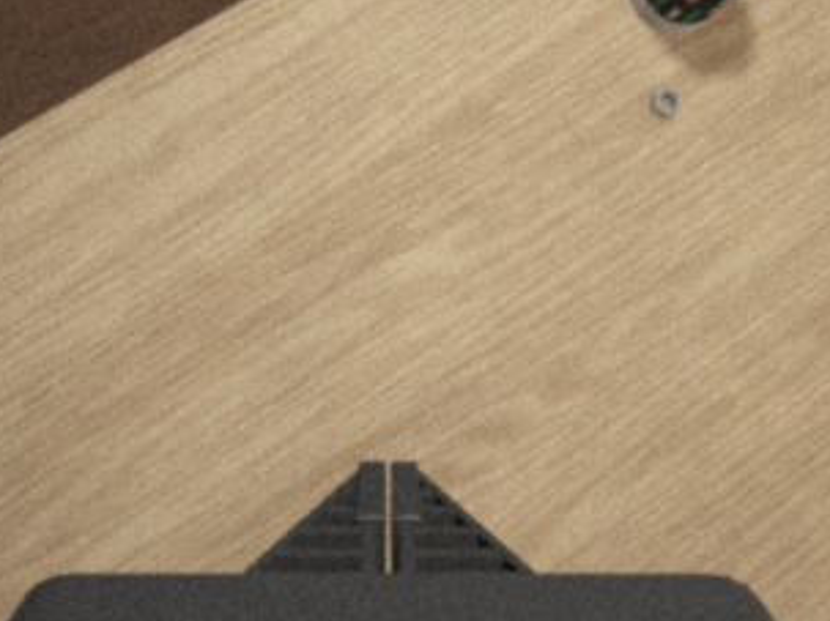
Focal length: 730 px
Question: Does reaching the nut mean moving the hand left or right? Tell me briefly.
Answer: Should be right.

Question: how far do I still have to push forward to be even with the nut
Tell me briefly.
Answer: About 32.3 cm.

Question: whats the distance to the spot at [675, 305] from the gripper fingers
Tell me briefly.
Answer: Looks like 33.5 cm.

